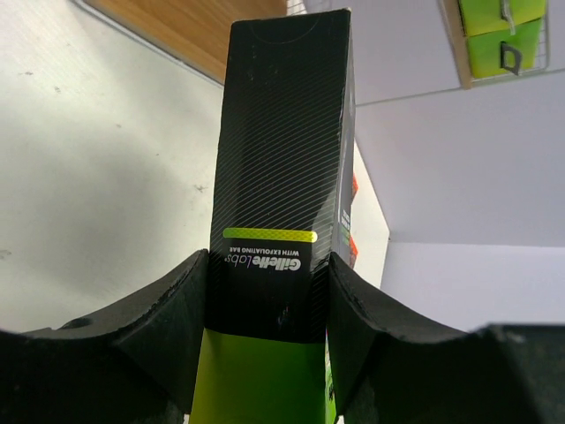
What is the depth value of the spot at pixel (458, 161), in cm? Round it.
75 cm
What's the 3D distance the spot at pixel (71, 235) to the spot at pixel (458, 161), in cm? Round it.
75 cm
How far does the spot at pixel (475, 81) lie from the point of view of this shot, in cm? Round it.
37 cm
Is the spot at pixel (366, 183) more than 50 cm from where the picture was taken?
yep
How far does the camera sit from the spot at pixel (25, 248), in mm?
234 mm
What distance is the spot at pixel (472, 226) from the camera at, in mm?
909 mm
